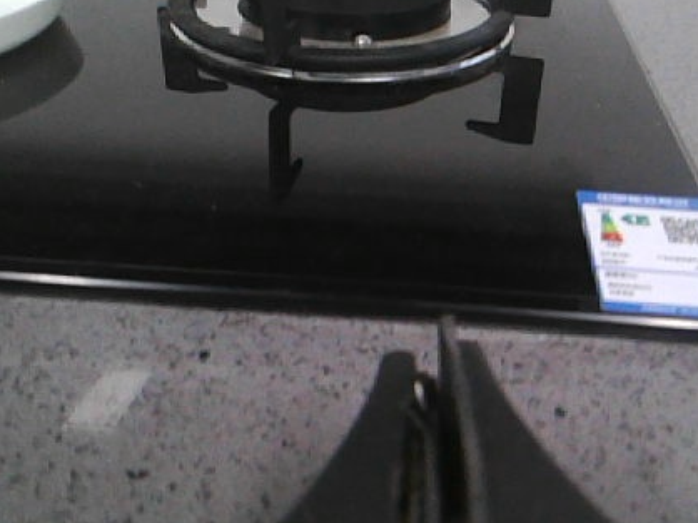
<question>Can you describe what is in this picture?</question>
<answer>A black glossy gas stove with a round burner grate and a blue-and-white sticker sits on a speckled stone countertop, with dark gripper fingers at the bottom of the view.</answer>
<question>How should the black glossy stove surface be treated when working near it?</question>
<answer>Avoid knocking or scraping it with hard objects, since the glossy surface could scratch or crack.</answer>
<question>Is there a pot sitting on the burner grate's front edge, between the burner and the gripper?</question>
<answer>No, nothing is sitting there.</answer>
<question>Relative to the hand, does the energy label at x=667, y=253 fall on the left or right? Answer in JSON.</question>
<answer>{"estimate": "right"}</answer>
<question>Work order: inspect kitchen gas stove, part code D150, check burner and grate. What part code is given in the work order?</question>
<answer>D150</answer>
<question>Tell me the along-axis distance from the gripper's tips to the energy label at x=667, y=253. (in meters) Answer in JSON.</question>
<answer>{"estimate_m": 0.136}</answer>
